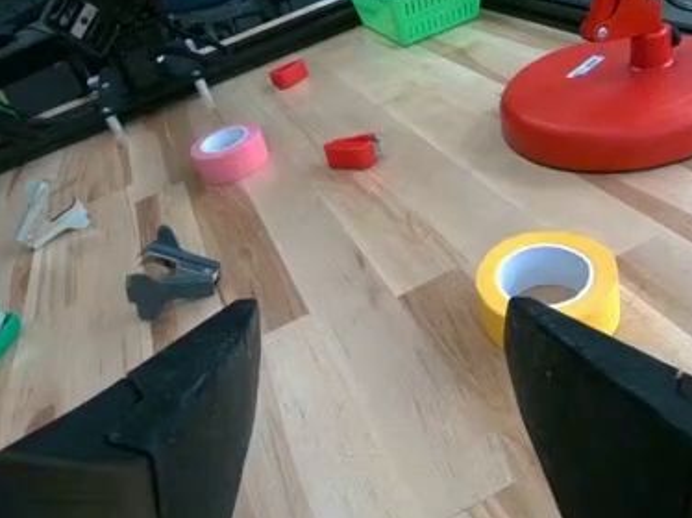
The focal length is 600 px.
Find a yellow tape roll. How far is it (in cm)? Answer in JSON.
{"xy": [548, 280], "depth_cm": 28.0}
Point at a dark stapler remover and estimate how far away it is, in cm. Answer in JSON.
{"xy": [174, 276], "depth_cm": 36.7}
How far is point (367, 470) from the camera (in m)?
0.240
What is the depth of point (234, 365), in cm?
8.5
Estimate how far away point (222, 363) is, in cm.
8.0
